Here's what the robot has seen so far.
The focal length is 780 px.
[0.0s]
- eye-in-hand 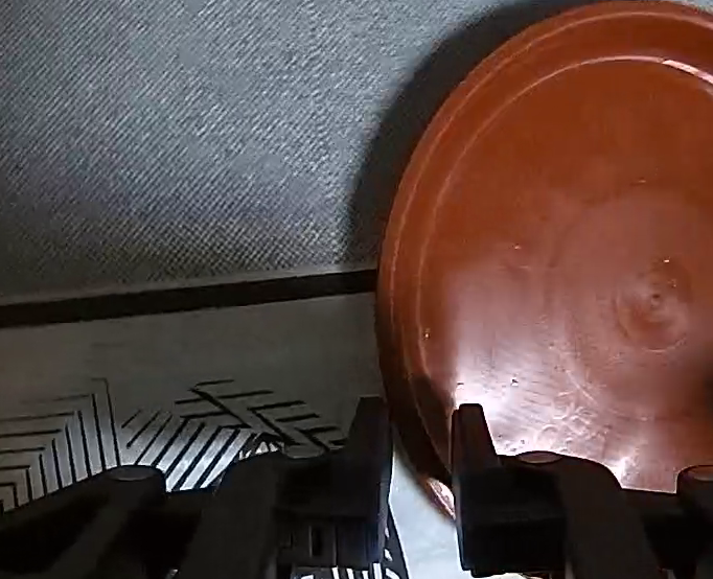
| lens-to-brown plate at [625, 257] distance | 7in |
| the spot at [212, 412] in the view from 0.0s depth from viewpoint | 6in |
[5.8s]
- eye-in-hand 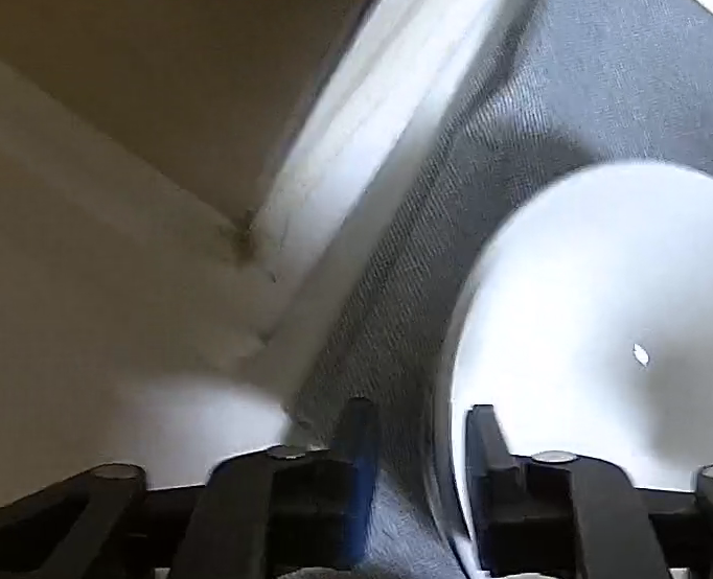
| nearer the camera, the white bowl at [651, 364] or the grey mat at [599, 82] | The white bowl |
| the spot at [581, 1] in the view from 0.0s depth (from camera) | 7in |
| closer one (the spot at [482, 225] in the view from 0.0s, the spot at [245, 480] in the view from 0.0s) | The spot at [245, 480] in the view from 0.0s |
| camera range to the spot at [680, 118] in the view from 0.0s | 7in |
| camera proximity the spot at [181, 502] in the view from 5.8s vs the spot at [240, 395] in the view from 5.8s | The spot at [181, 502] in the view from 5.8s |
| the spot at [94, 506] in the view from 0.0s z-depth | 4in |
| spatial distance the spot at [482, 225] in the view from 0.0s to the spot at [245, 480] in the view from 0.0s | 4in |
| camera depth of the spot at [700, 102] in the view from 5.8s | 9in |
